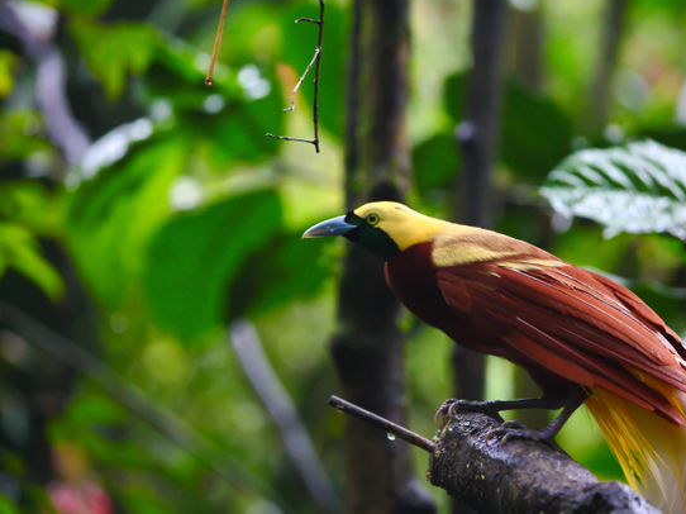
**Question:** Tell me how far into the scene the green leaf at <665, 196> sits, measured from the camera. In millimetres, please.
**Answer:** Around 696 mm.

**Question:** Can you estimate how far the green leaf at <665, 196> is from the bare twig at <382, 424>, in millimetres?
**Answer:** Around 332 mm.

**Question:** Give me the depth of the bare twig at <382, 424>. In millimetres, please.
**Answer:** Approximately 474 mm.

